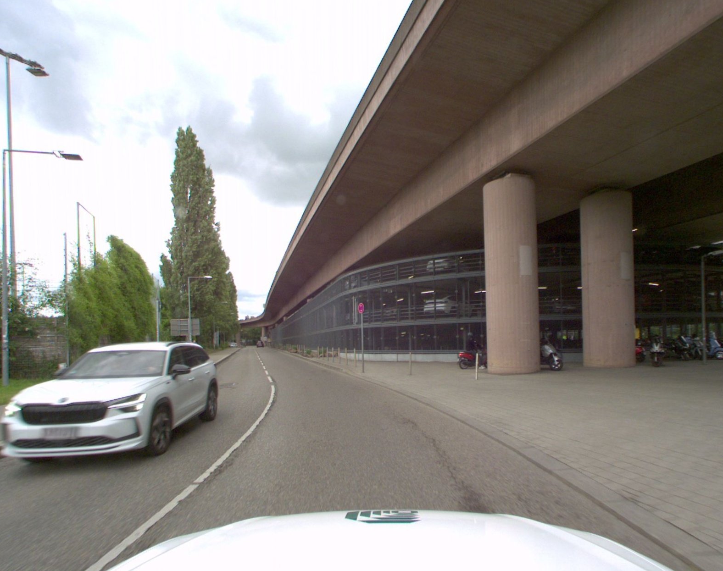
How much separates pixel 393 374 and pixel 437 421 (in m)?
9.90

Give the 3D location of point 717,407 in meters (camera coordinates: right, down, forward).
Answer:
(6.15, 2.08, 7.28)

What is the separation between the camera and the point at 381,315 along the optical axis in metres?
29.6

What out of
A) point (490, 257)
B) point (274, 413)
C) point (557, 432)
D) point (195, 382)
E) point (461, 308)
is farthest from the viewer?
point (461, 308)

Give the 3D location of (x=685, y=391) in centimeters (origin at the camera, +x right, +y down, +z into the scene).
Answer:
(713, 230, 931)

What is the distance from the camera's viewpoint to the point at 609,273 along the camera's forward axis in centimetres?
1803

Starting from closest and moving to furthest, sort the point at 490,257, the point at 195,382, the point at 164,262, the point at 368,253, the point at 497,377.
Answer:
the point at 195,382
the point at 497,377
the point at 490,257
the point at 368,253
the point at 164,262

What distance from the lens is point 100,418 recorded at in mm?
6164

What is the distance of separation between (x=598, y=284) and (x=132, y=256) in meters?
28.4

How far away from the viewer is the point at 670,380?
38.4 ft

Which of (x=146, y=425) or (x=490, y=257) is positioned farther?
(x=490, y=257)

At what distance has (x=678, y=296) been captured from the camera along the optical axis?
23825 mm

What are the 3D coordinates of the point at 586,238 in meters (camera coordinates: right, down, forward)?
(9.59, -1.92, 18.92)

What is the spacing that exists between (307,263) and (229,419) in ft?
140

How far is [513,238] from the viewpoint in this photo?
16.9 m

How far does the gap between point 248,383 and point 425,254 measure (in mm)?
19839

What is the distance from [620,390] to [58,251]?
20.6 metres

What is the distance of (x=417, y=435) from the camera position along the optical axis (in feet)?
21.7

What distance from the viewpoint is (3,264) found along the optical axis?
1764 centimetres

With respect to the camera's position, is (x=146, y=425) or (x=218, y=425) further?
(x=218, y=425)

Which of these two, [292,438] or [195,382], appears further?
[195,382]

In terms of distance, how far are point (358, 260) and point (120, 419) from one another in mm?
30504

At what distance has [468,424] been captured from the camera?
7.28m
